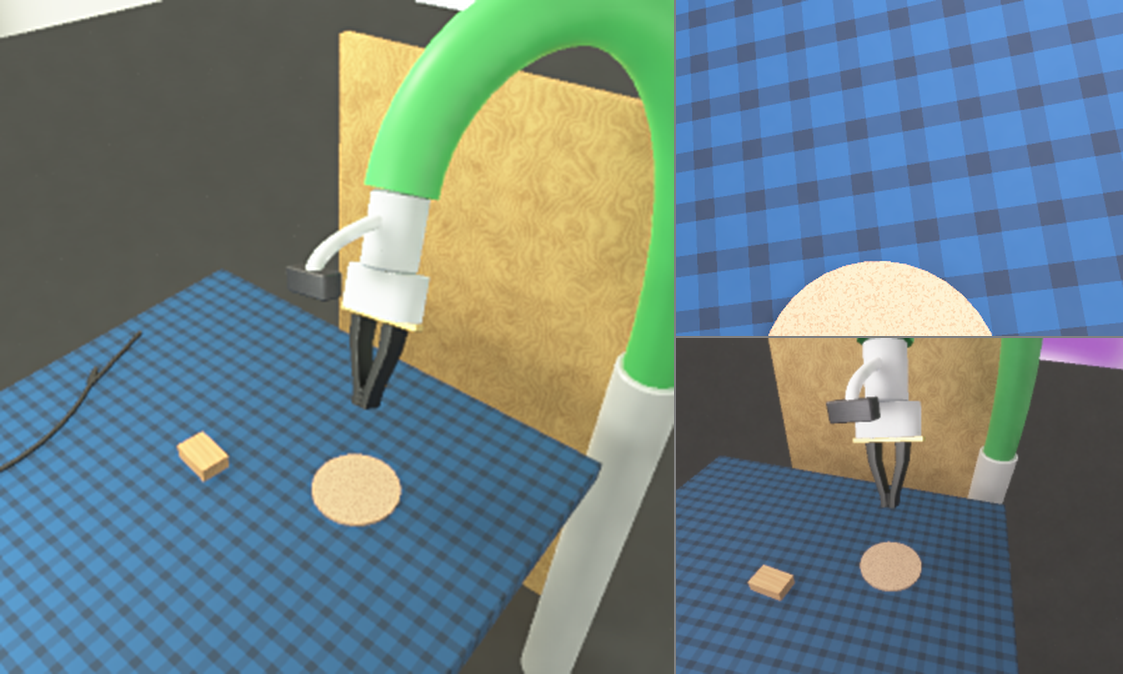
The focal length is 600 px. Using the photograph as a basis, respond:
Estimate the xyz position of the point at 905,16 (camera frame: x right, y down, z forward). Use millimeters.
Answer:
(2, -66, 271)

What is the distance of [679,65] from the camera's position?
0.284m

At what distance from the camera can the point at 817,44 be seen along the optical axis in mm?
274

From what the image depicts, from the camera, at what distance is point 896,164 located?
0.827ft

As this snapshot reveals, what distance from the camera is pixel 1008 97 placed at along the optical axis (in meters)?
0.252

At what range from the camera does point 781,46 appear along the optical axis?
277mm

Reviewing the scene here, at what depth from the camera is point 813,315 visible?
0.235 meters

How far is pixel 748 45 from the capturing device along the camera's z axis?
280 mm

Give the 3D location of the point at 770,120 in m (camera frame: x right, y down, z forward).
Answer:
(-0.058, -0.021, 0.267)

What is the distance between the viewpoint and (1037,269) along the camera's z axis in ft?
0.757

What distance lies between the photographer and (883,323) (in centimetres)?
23.0

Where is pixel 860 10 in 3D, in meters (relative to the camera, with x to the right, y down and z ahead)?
(-0.018, -0.070, 0.276)
